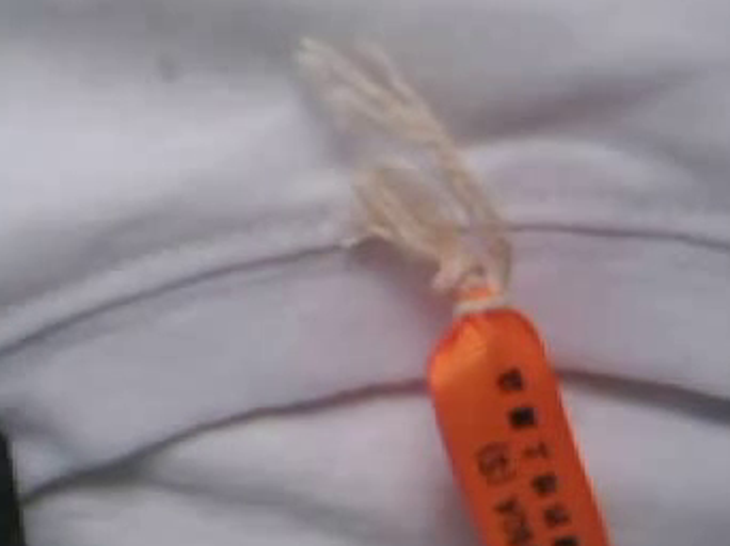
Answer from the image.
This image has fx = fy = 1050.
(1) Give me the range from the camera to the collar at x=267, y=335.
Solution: As far as I can tell, the collar at x=267, y=335 is 12.1 cm from the camera.
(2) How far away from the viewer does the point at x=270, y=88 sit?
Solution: Measured from the camera, the point at x=270, y=88 is 11.2 cm away.
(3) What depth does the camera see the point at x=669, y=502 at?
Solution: Along the camera's viewing axis, the point at x=669, y=502 is 12.7 cm out.
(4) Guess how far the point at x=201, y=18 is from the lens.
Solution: Relative to the camera, the point at x=201, y=18 sits at a depth of 11.0 cm.
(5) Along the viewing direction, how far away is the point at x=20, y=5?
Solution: The range from the camera to the point at x=20, y=5 is 10.9 cm.
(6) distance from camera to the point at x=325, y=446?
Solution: The point at x=325, y=446 has a depth from the camera of 12.5 cm.
